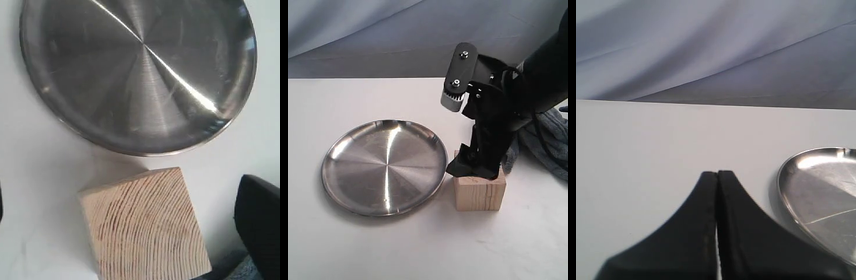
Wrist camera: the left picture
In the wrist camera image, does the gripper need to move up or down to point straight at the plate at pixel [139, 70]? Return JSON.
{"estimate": "up"}
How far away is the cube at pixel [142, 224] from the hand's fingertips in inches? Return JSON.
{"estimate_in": 3.9}
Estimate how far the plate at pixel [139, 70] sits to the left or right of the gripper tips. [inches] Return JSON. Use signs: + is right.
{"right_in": 1.1}
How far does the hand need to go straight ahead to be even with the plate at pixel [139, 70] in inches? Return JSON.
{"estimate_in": 8.7}
